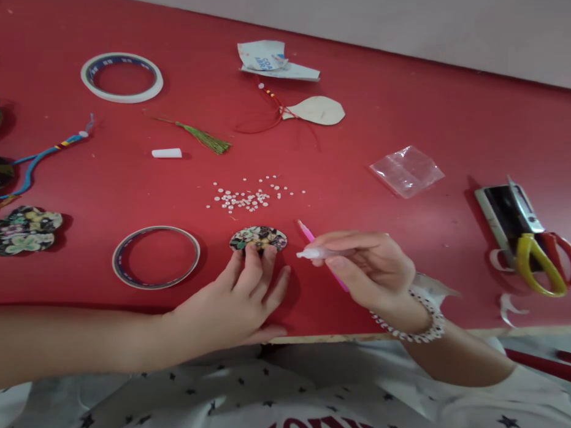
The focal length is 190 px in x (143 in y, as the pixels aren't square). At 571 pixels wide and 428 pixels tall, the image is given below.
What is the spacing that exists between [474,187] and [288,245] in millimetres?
344

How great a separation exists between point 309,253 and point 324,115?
277 millimetres

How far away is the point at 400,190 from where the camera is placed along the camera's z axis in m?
0.32

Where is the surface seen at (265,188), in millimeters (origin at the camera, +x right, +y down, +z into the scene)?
(-27, -44, 246)

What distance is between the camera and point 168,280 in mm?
187

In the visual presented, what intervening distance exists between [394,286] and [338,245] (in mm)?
64

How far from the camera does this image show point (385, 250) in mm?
169

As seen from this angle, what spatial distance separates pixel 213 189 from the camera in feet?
0.73

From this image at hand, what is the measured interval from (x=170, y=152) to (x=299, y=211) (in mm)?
183

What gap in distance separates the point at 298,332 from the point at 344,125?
375 mm

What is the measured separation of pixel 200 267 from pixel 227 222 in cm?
7.3

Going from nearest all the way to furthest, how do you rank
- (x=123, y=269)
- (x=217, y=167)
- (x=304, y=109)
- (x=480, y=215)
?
(x=123, y=269) < (x=217, y=167) < (x=304, y=109) < (x=480, y=215)

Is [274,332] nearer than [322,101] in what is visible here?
Yes

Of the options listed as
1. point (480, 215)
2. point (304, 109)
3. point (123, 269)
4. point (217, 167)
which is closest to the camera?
point (123, 269)

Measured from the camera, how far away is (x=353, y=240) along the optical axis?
0.542 ft

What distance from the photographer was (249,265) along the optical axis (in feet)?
0.60

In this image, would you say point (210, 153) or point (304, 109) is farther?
point (304, 109)

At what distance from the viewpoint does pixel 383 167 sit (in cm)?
31.4

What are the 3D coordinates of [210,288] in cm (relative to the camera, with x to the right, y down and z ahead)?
(-6.4, 8.5, 15.6)

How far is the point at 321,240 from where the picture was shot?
0.18 metres

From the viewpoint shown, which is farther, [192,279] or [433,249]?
[433,249]

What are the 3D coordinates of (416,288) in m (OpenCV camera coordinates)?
(0.161, 0.126, 0.280)

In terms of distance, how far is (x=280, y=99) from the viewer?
0.28 m
